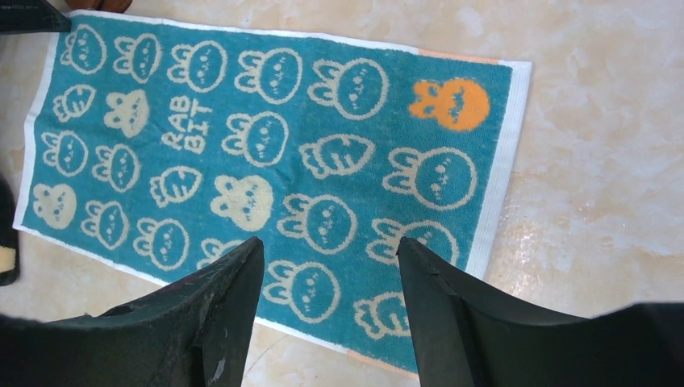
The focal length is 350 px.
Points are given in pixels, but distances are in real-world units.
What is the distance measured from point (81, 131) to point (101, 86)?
0.177ft

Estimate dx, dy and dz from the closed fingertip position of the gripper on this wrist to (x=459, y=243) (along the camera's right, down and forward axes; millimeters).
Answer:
(92, 16, 113)

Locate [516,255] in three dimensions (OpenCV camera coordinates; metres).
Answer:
(0.127, 0.044, 0.252)

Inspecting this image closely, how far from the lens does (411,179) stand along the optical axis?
0.901 feet

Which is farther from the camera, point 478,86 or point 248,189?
point 248,189

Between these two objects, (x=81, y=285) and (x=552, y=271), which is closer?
(x=552, y=271)

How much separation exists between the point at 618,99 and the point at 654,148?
4.0cm

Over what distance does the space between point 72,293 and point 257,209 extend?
250mm

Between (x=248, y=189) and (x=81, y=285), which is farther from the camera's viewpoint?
(x=81, y=285)

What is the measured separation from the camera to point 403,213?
0.895 ft

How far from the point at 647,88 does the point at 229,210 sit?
0.33 metres

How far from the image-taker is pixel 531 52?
25.2 centimetres

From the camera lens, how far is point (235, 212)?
31.7 centimetres

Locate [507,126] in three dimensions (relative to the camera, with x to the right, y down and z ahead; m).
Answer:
(0.122, -0.051, 0.255)

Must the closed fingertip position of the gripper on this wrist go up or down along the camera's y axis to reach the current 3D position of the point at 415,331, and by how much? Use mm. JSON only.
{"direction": "down", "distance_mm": 27}

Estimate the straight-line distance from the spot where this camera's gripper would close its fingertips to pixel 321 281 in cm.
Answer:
15.4

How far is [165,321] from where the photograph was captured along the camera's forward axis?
2.55 inches

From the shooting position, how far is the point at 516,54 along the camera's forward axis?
0.26 m

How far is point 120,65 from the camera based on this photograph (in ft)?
1.20

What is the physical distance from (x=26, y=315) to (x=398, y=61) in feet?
1.62

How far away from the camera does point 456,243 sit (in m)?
0.26

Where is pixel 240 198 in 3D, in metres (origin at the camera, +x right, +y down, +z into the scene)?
(-0.092, 0.003, 0.316)

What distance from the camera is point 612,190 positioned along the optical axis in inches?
9.26

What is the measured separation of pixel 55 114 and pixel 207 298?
1.433ft

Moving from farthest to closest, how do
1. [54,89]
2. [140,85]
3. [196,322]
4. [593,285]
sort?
1. [54,89]
2. [140,85]
3. [593,285]
4. [196,322]

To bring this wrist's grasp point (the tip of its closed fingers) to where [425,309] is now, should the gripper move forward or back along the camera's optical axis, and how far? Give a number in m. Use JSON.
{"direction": "back", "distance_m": 0.042}

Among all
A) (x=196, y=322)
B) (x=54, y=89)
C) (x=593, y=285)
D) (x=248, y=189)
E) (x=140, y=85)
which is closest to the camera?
(x=196, y=322)
